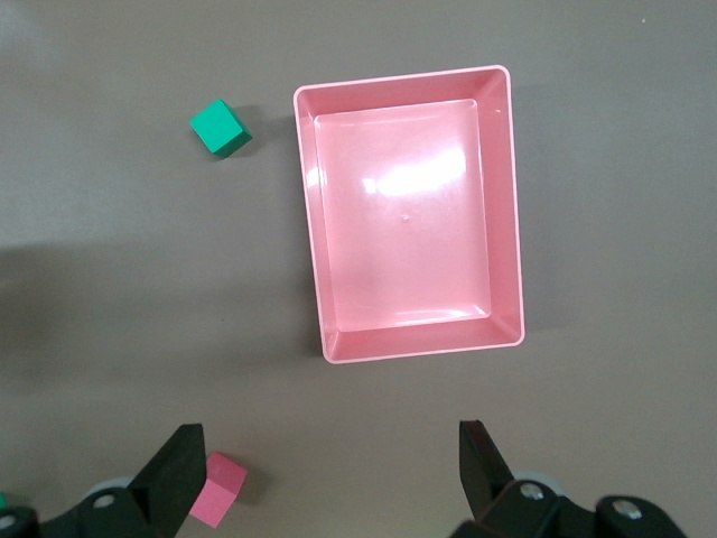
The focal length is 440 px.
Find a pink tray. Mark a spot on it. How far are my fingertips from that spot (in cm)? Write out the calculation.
Where the fingertips would meet: at (332, 428), depth ≈ 16.4 cm
Pink tray: at (509, 203), depth ≈ 50.5 cm
Forward = object depth - fingertip depth = 50.5 - 16.4 = 34.1 cm
Right of the fingertips ≈ 18.4 cm
Down from the fingertips ≈ -13.8 cm
Straight-line distance = √(forward² + right² + down²) = √(34.1² + 18.4² + (-13.8)²) = 41.1 cm
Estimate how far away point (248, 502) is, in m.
0.651
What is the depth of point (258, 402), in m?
0.629
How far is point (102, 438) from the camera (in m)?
0.639
